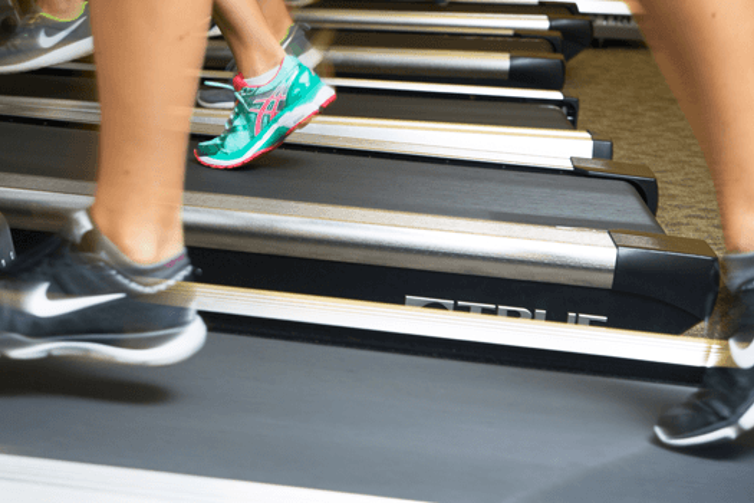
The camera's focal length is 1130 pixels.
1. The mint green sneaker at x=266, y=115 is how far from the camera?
Roughly 64.1 inches
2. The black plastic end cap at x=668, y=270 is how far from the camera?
Roughly 52.2 inches
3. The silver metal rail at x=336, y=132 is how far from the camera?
Roughly 74.7 inches
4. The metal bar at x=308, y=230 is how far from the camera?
Roughly 55.0 inches
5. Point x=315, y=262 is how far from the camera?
Roughly 55.2 inches
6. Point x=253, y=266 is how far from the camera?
Roughly 56.0 inches
